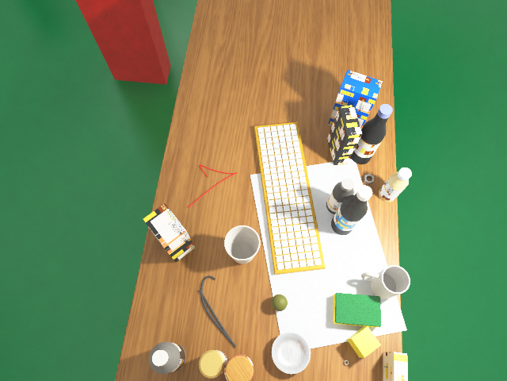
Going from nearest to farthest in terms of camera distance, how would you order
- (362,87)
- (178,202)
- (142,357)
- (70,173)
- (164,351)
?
(164,351)
(142,357)
(362,87)
(178,202)
(70,173)

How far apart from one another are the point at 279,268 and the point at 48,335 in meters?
1.39

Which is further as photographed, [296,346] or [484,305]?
[484,305]

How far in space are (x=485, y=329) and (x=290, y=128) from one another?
1455 mm

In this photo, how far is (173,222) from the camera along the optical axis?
2.959ft

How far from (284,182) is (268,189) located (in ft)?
0.16

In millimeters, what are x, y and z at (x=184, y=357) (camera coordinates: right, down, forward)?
(-159, 382, 905)

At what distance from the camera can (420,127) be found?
7.424 ft

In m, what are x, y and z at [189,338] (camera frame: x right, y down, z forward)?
(-0.153, 0.355, 0.950)

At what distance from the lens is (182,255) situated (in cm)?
100.9

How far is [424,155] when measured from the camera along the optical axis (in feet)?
7.20

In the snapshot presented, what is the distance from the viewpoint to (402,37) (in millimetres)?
2514

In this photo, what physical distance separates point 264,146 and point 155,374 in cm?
64.4

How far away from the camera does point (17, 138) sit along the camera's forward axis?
221.5 cm

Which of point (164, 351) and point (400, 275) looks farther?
point (400, 275)

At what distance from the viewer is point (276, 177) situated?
42.98 inches

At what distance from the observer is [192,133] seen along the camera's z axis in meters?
1.16
